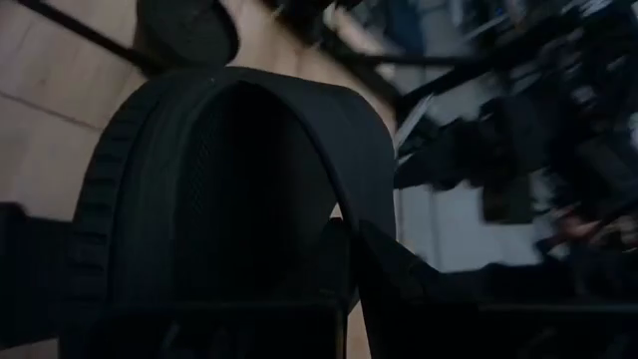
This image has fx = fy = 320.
Q1. Estimate depth: the point at 34,107. Report lengths in inches.
A1. 11.2 inches

Q2. Estimate depth: the point at 619,186. Report lengths in inches.
A2. 10.6 inches

Q3. Estimate depth: the point at 18,125. Report lengths in inches.
A3. 10.8 inches

